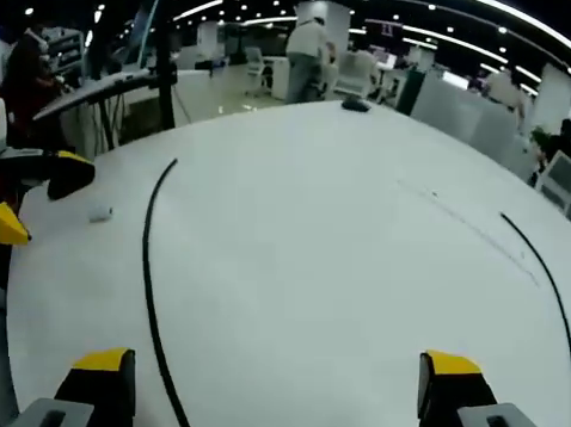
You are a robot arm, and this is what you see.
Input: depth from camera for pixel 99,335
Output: 15.4cm
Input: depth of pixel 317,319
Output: 20.1cm
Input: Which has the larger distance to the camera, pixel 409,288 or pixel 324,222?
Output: pixel 324,222
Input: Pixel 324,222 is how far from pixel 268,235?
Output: 7.4cm
